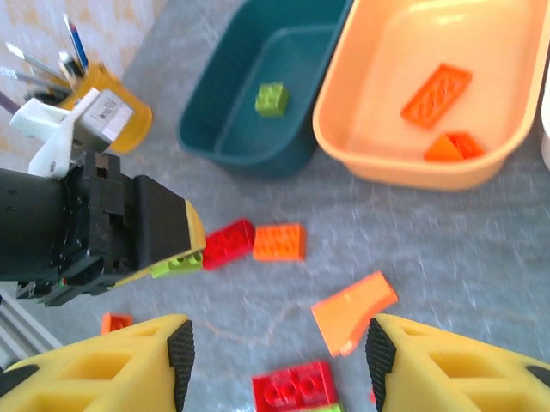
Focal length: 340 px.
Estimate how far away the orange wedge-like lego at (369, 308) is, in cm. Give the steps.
True span: about 6.5 cm
Opposite edges: (321, 334), (396, 294)
Span in pixels = sqrt((396 - 321)^2 + (334 - 294)^2) = 85 px
Depth = focal length * true span / span in pixels = 340 * 6.5 / 85 = 26.0 cm
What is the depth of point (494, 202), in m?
0.271
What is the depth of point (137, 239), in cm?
19.4
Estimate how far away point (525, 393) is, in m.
0.056
